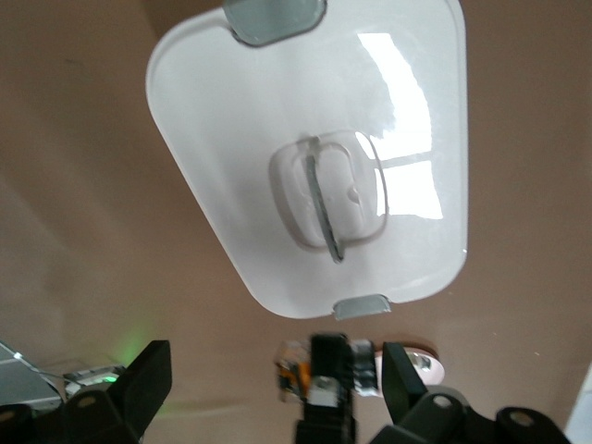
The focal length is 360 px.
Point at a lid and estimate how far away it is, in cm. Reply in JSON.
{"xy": [317, 141], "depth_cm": 28.9}
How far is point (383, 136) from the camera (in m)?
0.285
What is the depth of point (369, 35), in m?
0.238
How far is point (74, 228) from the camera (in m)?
0.547
